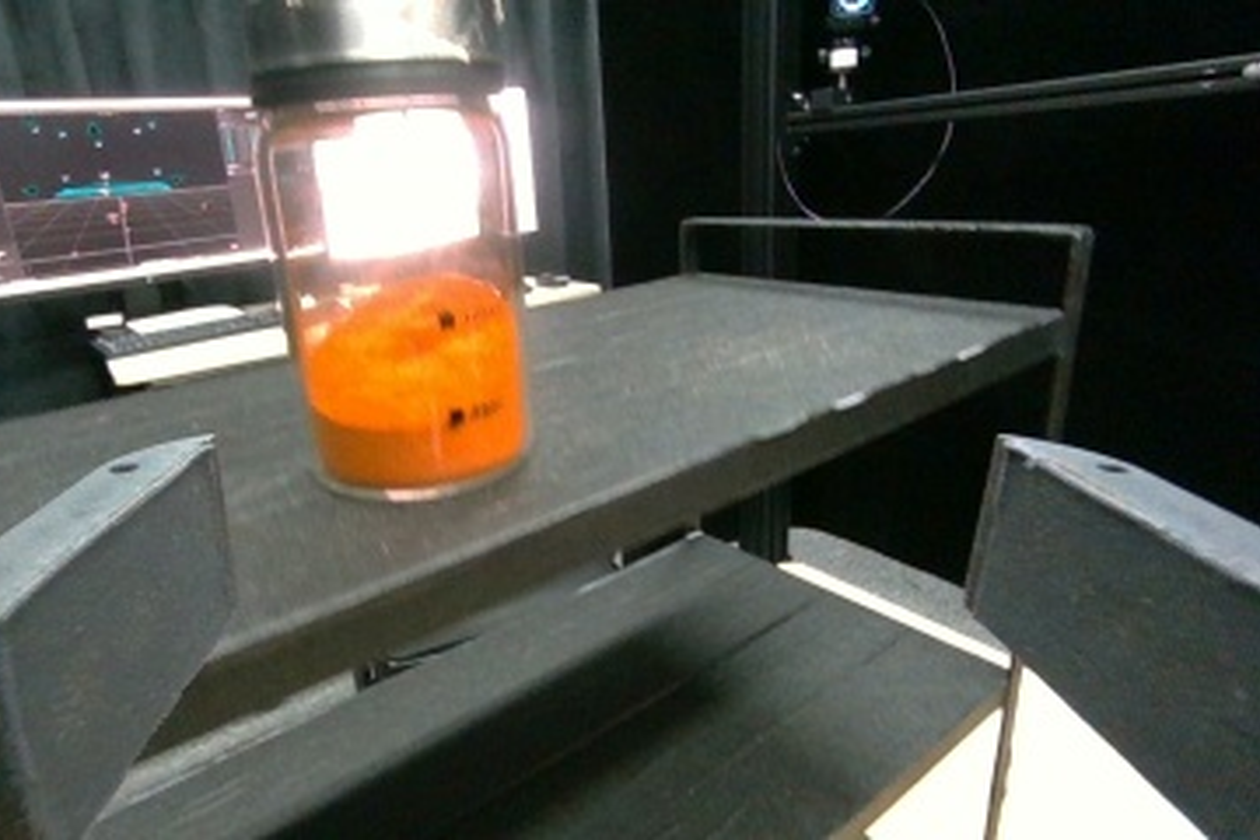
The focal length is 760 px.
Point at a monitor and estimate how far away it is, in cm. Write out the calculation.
Location: (103, 187)
Endpoints: (87, 99), (107, 283)
Size in pixels = √((107 - 87)² + (283 - 99)²) = 185 px
Actual size ≈ 42.2 cm
Depth = focal length × actual size / size in pixels = 760 × 42.2 / 185 = 173.4 cm
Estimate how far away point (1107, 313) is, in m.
1.041
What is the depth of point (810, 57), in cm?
132.1
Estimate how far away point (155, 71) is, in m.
1.974
